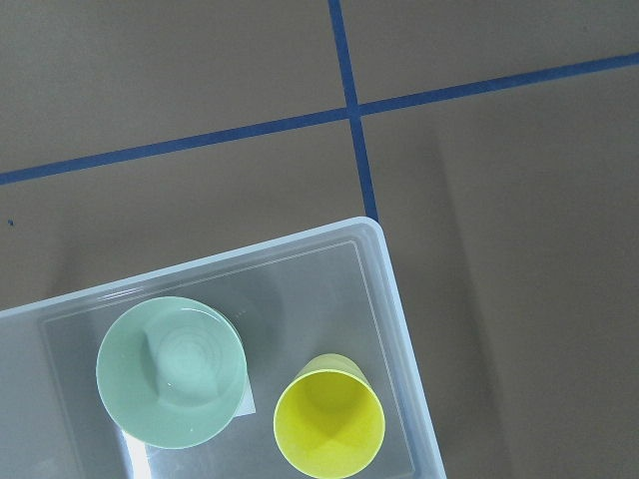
width of the bowl at (172, 371) - 11.8 cm
Euclidean the box at (384, 267)–the bowl at (172, 371) - 21.4 cm
distance from camera to the box at (384, 267) - 32.0 cm
